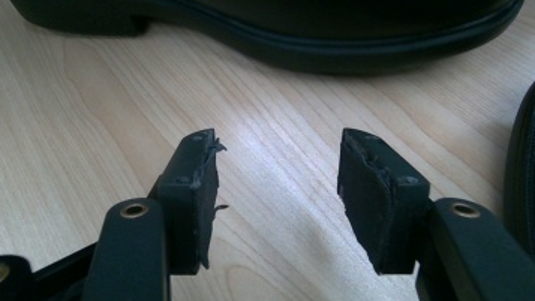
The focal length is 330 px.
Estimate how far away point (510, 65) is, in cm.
17.2
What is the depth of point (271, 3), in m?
0.149
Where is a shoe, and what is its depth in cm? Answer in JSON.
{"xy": [340, 15], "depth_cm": 14.5}
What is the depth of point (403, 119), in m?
0.162
